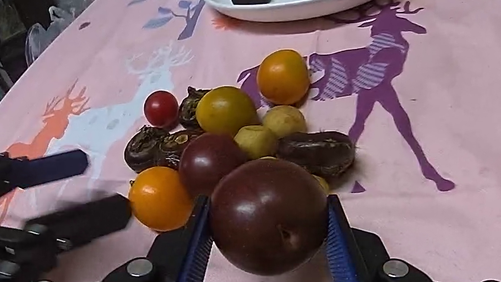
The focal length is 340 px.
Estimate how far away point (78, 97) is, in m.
0.354
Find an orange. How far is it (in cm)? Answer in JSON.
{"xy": [283, 75], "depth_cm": 23.0}
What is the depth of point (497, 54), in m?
0.214
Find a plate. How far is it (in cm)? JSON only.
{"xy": [287, 5], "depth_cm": 28.6}
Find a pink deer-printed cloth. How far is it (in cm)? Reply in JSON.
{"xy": [482, 95], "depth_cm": 19.4}
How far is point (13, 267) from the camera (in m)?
0.090
